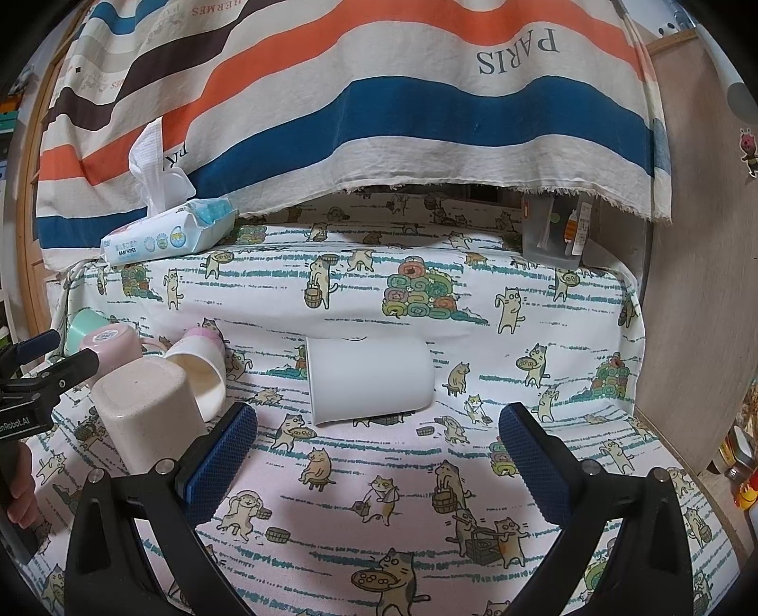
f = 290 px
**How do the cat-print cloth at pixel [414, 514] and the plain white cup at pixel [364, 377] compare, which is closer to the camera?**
the cat-print cloth

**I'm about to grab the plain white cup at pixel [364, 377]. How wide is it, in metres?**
around 0.070 m

